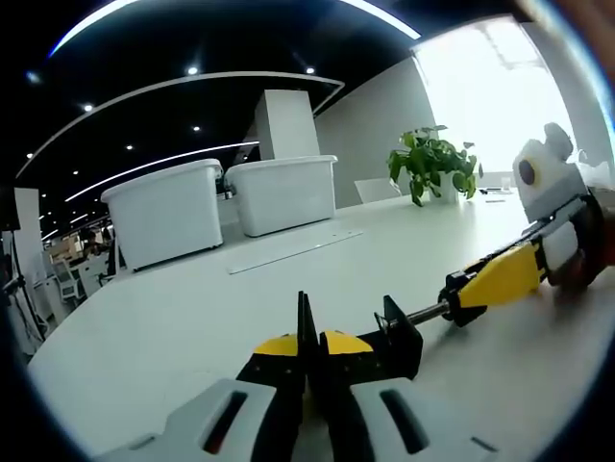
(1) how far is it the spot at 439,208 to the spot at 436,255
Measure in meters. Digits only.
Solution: 0.443
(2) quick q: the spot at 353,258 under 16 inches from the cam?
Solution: Yes.
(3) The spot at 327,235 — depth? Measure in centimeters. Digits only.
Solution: 50.6
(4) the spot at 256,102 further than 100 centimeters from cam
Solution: Yes.
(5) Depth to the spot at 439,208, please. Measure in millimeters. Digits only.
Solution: 588
